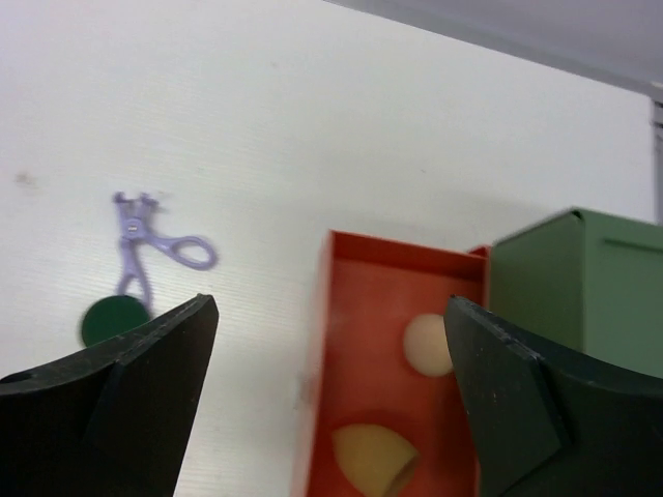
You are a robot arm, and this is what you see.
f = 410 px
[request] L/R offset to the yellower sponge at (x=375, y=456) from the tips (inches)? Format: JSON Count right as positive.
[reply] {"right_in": 1.1}
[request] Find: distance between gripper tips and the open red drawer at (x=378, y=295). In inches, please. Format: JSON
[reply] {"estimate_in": 6.2}
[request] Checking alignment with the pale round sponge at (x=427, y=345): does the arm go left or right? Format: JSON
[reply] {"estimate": "right"}
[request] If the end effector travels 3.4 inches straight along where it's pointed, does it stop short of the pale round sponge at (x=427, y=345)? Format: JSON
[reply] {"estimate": false}
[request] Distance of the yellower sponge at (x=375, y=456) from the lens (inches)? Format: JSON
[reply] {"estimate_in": 9.6}
